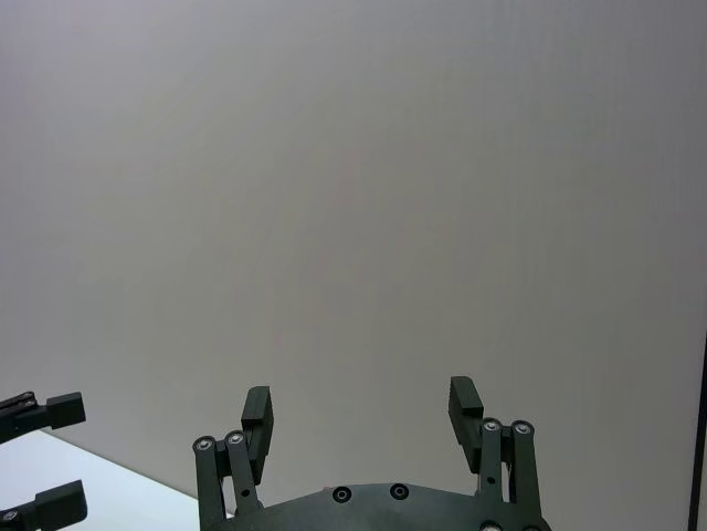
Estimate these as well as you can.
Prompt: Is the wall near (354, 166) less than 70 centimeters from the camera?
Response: yes

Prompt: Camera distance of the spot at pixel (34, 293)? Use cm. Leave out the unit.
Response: 57.0

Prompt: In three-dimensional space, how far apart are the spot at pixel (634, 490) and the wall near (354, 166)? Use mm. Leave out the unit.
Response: 289

